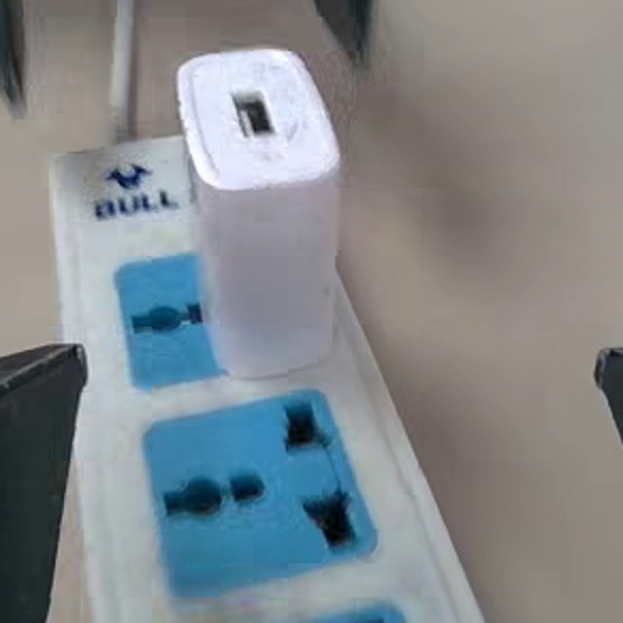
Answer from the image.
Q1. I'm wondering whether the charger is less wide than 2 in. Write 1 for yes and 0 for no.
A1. 1

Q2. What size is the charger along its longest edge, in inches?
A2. End to end, the charger spans about 2 in.

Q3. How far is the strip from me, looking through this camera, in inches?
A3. The distance between the lens and the strip is 6 in.

